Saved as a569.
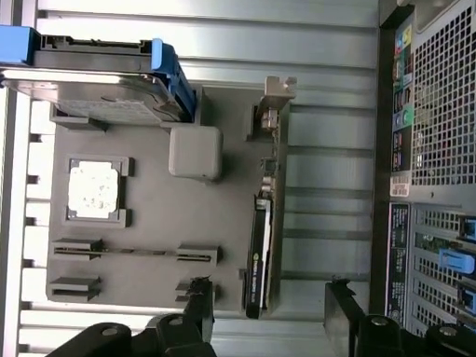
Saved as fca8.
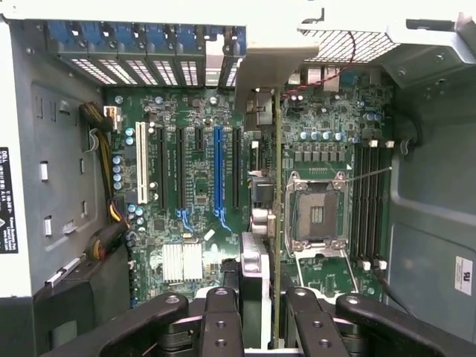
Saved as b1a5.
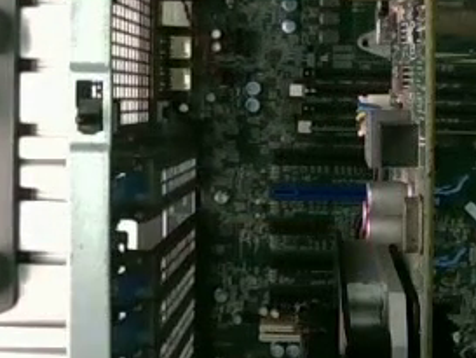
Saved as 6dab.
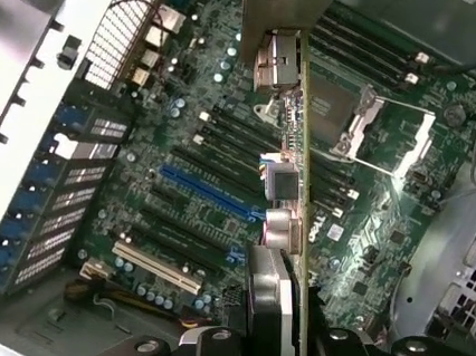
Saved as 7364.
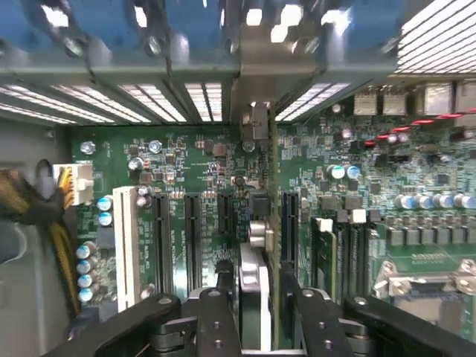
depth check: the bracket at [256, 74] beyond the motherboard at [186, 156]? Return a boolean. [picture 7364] False
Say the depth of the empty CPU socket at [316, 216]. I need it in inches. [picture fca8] 14 inches.
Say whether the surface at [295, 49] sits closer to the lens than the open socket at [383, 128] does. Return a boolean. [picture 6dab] True
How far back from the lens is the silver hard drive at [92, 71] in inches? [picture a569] 8 inches.
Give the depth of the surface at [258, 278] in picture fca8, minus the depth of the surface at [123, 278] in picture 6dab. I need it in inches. -11 inches.
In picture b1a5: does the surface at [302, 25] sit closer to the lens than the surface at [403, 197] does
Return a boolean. False
